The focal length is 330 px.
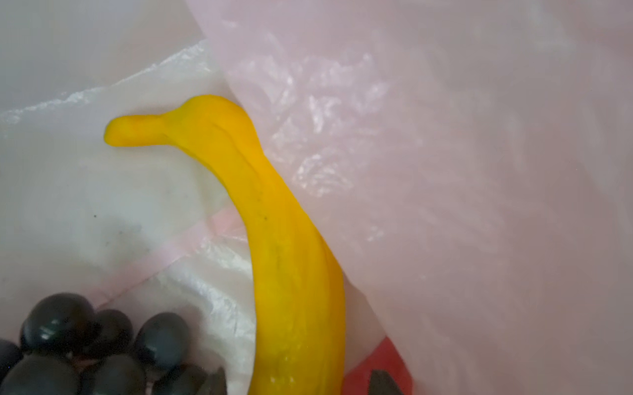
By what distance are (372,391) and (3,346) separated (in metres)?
0.121

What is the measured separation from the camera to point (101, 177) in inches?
5.54

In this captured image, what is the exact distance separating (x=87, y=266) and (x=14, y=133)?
0.230 ft

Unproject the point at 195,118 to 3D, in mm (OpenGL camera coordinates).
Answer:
(-41, 24, -109)

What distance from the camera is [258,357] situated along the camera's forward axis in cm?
9.4

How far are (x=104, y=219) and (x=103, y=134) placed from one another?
35 mm

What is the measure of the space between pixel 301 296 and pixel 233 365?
0.057m

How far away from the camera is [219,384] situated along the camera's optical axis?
8.6 centimetres

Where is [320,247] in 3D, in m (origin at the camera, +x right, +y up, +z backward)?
(0.001, -0.014, -0.097)

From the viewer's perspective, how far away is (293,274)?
0.093 m

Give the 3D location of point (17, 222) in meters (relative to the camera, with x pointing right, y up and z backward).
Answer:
(-0.130, -0.010, -0.137)

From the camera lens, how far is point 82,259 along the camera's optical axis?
0.439 ft

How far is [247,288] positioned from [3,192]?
11.7 cm

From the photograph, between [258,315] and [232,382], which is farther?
[232,382]

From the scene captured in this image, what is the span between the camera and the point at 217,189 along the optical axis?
139mm

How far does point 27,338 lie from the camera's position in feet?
0.343

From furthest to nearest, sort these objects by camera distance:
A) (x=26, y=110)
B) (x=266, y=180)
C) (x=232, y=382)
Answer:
(x=26, y=110), (x=232, y=382), (x=266, y=180)

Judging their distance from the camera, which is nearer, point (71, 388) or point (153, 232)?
point (71, 388)

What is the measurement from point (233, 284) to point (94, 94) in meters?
0.105

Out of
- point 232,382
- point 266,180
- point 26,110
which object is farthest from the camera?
point 26,110

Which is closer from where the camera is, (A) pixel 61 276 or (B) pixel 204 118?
(B) pixel 204 118

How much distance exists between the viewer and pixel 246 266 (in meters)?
0.133

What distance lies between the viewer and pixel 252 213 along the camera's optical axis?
0.319 ft
